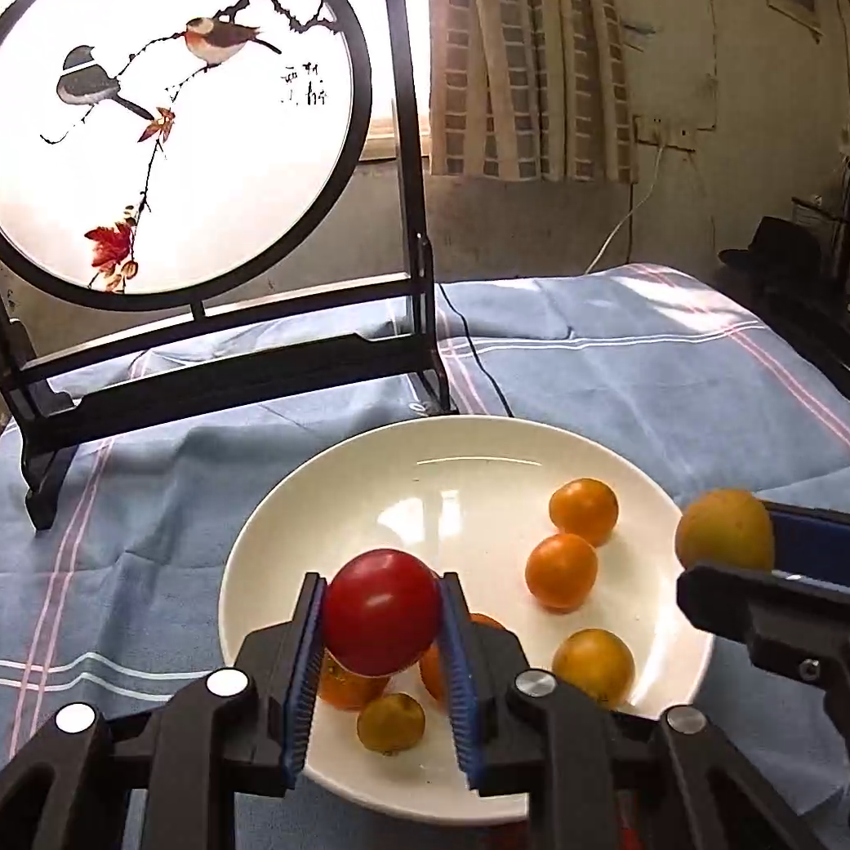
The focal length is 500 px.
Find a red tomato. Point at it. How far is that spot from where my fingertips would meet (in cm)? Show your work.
Where the fingertips would meet: at (378, 596), depth ≈ 13.1 cm
Red tomato: at (384, 600), depth ≈ 10.4 cm
Ahead = object depth - fingertip depth = 10.4 - 13.1 = -2.7 cm
Right of the fingertips ≈ 0.1 cm
Down from the fingertips ≈ -0.6 cm
Straight-line distance = √(ahead² + right² + down²) = √((-2.7)² + 0.1² + (-0.6)²) = 2.8 cm
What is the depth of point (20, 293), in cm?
91.1
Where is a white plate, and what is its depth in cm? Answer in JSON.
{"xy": [456, 490], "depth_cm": 31.9}
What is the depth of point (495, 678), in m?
0.082
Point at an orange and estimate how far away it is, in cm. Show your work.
Position in the image: (560, 571)
Opposite edges: (543, 605), (578, 535)
Size in pixels = √((578 - 543)² + (605 - 535)²) = 78 px
Physical size ≈ 3.9 cm
Distance from the camera = focal length × physical size / size in pixels = 500 × 3.9 / 78 = 25.0 cm
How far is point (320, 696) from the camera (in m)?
0.208
